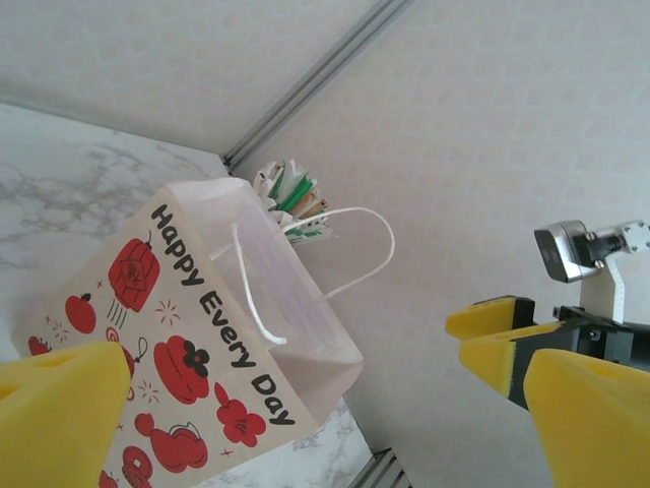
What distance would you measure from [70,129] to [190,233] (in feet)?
1.53

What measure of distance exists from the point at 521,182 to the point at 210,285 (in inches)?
22.67

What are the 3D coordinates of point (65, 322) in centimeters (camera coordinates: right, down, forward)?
(-23.7, 7.4, 36.1)

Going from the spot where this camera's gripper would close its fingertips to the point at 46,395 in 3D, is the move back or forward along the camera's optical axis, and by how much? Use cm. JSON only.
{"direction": "back", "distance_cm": 2.6}

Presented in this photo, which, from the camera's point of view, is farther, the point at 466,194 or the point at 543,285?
the point at 466,194

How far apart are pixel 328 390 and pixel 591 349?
0.20 metres

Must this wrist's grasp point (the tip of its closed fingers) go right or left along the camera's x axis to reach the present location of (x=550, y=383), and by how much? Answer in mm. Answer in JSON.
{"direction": "right", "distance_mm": 48}

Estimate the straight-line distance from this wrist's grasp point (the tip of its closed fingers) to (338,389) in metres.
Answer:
0.26

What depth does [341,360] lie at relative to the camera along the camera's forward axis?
38.1 centimetres

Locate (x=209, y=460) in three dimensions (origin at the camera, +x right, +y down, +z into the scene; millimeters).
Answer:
(-92, 177, 320)

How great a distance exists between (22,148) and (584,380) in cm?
65.9

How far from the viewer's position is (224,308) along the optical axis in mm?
285

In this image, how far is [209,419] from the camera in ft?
1.02

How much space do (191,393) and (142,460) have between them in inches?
3.96

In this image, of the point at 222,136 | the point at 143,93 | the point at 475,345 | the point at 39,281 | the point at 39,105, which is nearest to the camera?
the point at 475,345

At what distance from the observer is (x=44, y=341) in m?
0.38

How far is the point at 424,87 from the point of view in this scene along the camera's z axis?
29.41 inches

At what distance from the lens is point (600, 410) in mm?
70

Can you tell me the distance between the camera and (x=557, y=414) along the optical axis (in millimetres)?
83

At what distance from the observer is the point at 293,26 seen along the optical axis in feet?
2.32

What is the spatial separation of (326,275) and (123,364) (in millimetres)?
762

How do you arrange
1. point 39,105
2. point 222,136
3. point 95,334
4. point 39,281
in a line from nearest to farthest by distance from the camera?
point 95,334
point 39,281
point 39,105
point 222,136

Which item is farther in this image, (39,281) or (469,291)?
(469,291)

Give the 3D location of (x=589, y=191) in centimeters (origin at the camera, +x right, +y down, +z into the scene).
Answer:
(41.6, -7.9, 61.6)

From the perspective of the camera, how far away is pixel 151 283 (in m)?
0.31

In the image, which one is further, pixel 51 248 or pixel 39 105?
pixel 39 105

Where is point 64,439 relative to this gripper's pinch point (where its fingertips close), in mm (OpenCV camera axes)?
(-50, 7, -21)
